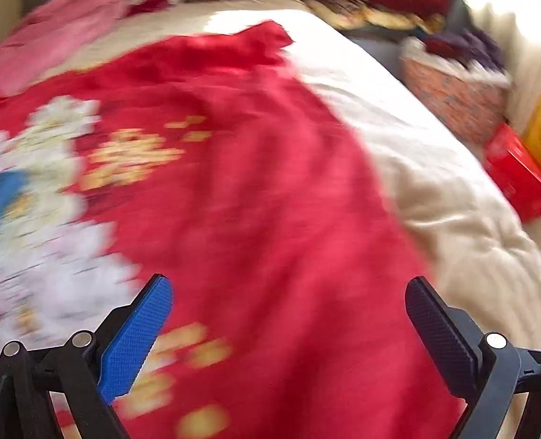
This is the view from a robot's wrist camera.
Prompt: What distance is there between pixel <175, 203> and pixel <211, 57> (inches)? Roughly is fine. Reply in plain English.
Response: distance from pixel <175, 203> to pixel <211, 57> is roughly 11 in

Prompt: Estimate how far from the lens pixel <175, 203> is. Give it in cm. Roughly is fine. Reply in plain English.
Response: Seen from the camera, pixel <175, 203> lies at a depth of 20 cm.

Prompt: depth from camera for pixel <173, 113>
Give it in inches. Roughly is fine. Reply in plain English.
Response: The depth of pixel <173, 113> is 12 in.

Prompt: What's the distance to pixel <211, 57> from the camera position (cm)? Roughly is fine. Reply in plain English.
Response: In this image, the depth of pixel <211, 57> is roughly 36 cm.

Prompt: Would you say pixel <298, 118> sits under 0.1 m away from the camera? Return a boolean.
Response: False

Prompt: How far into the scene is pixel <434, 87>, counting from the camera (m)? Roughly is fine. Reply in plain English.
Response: The depth of pixel <434, 87> is 1.02 m.

